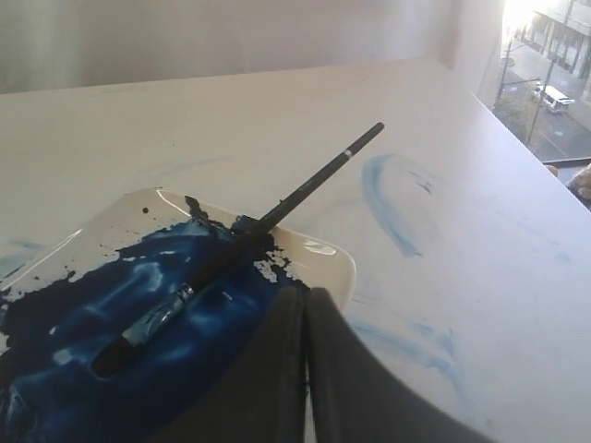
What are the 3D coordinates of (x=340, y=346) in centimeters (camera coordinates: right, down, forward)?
(0.9, 2.8, 8.7)

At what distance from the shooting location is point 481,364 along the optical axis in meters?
0.280

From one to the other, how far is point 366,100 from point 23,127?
0.451 meters

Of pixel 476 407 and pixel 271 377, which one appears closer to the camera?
pixel 271 377

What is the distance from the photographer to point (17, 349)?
0.308m

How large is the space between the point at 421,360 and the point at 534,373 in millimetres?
64

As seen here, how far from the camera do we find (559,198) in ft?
1.339

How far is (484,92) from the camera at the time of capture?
832 mm

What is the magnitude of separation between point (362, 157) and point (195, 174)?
0.179 meters

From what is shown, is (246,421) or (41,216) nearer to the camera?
(246,421)

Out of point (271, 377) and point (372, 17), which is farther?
point (372, 17)

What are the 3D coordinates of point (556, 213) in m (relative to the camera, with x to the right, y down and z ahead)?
(0.223, 0.010, 0.392)

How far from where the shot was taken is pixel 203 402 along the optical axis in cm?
7.1

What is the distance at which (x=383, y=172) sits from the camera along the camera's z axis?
1.518 feet

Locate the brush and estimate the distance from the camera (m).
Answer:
[295,196], 0.429 m

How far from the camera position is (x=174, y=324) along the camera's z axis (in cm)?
31.5

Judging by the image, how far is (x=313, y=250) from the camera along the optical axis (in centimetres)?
34.7

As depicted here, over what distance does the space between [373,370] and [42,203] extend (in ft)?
1.502
